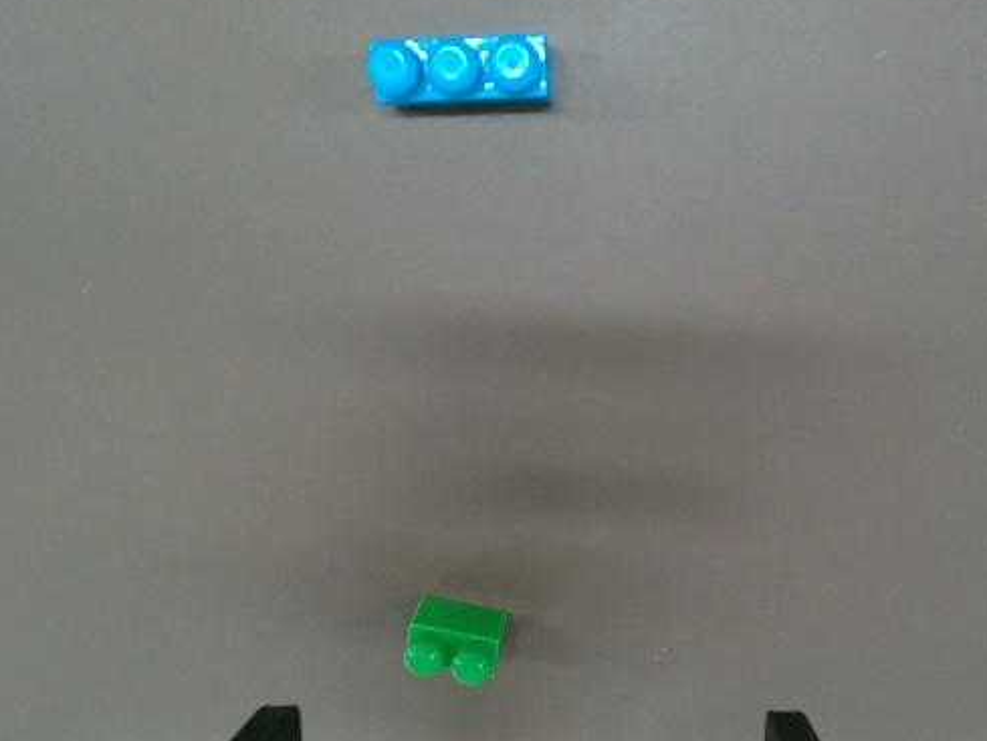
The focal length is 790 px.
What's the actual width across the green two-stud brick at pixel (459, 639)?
It measures about 0.064 meters.

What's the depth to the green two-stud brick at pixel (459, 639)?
It's 0.527 meters away.

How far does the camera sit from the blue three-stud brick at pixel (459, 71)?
Roughly 0.407 meters from the viewpoint.

